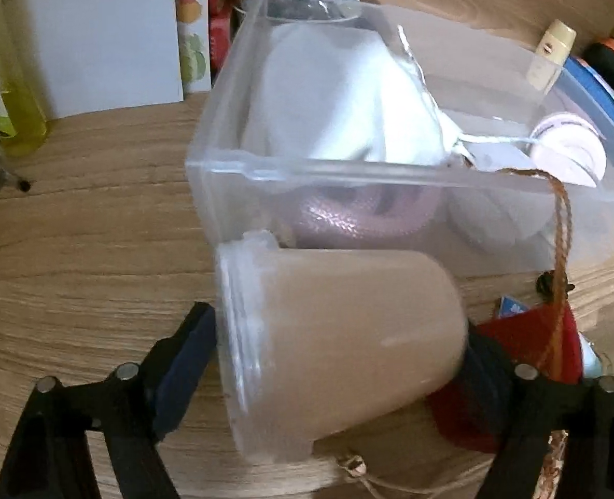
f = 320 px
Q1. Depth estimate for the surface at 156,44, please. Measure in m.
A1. 0.159 m

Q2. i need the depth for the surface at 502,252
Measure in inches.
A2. 5.0 in

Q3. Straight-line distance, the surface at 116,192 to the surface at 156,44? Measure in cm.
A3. 10.1 cm

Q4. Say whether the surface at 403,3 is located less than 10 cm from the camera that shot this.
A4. no

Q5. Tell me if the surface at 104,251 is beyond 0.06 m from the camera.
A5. yes

